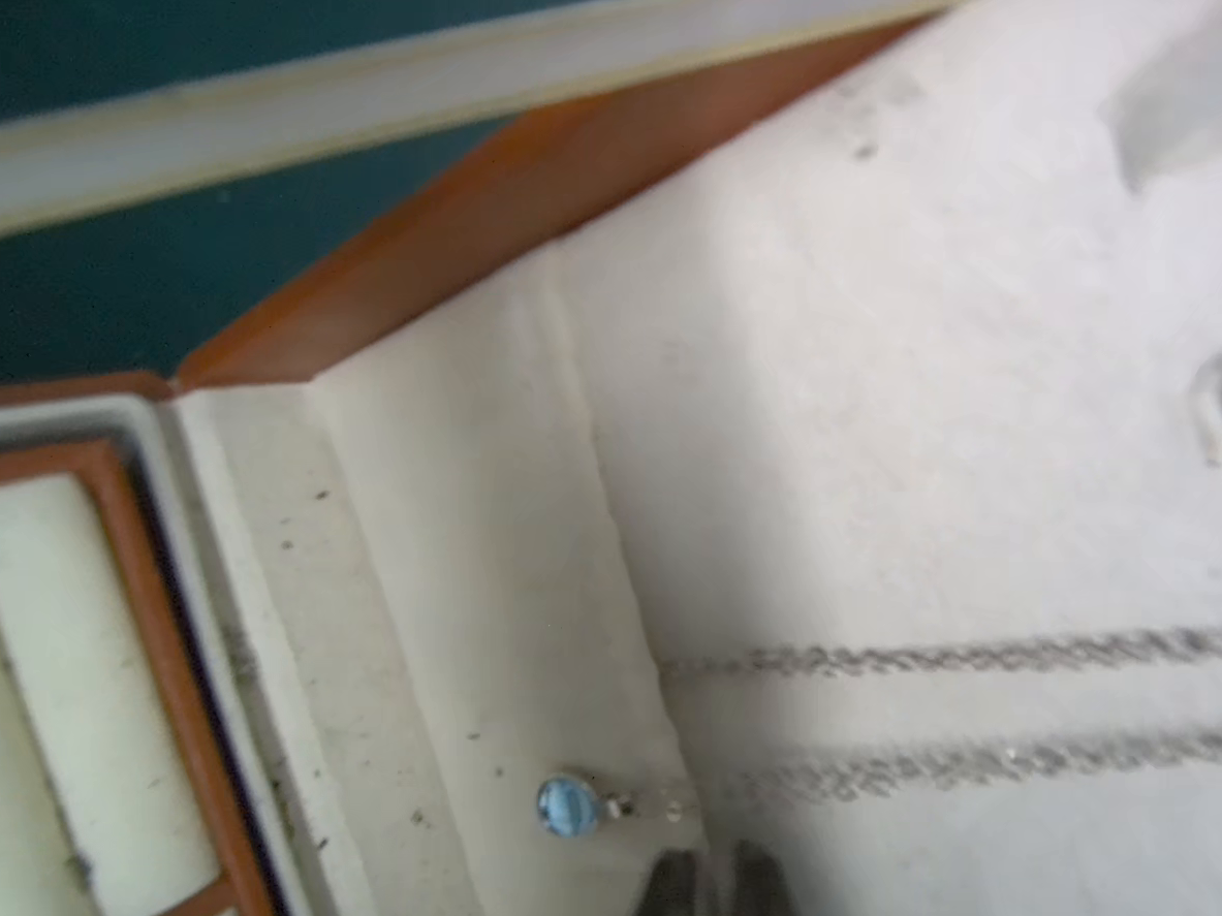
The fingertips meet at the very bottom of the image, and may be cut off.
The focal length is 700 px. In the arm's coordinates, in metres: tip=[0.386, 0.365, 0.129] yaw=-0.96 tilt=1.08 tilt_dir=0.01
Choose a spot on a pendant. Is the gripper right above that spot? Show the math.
Pendant: pixel (568, 803)
Where the gripper would land: (703, 894)
Error right in the image ≈ -0.011 m
Error up in the image ≈ 0.011 m
Image right, in the arm's axes = (cos(yaw), sin(yaw)) = (cos(-0.96), sin(-0.96)) = (0.574, -0.819)
Image up, in the arm's axes = (-sin(yaw), cos(yaw)) = (0.819, 0.574)
Move = error right × image right + error up × image up = -0.011 × (0.574, -0.819) + 0.011 × (0.819, 0.574) = (0.003, 0.015) m
Target = tip + move = (0.386, 0.365) + (0.003, 0.015) = (0.389, 0.380) m
Distance to move = √(0.003² + 0.015²) = 0.015 m
Lined up (within 0.02 m)? 0.015 < 0.02, so yes
